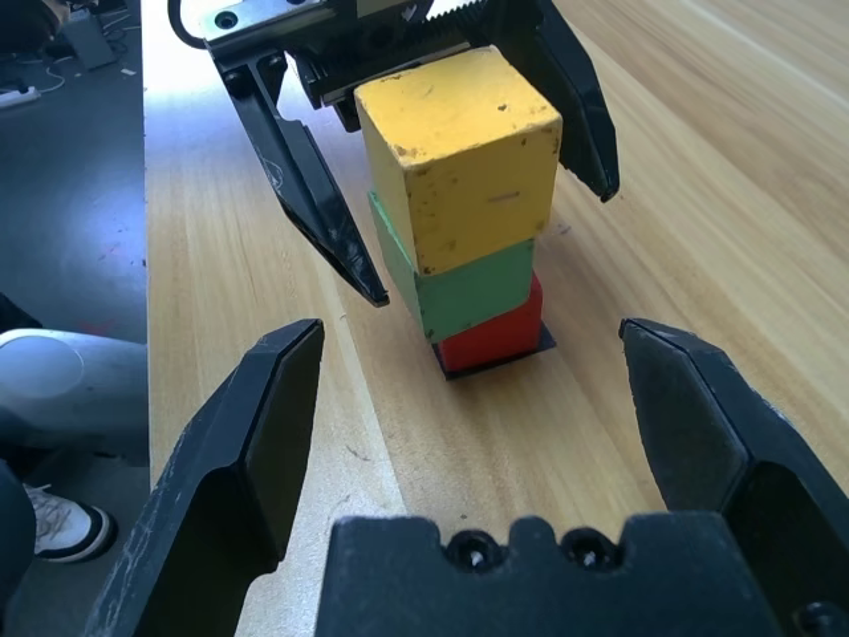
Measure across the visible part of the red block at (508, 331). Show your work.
Actual size ≈ 4.6 cm
Opposite edges: (451, 372), (542, 307)
Size in pixels = sqrt((542 - 451)^2 + (372 - 307)^2) = 112 px
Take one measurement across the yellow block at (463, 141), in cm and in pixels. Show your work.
Actual size ≈ 5.3 cm
Opposite edges: (439, 61), (498, 250)
Size in pixels = sqrt((498 - 439)^2 + (250 - 61)^2) = 198 px
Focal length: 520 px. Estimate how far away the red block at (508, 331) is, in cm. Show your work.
Distance = focal length * actual size / size in pixels = 520 * 4.6 / 112 = 21.4 cm
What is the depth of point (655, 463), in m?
0.102
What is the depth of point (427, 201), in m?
0.126
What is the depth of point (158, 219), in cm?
29.0
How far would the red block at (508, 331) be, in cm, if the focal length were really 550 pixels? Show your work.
Distance = focal length * actual size / size in pixels = 550 * 4.6 / 112 = 22.6 cm
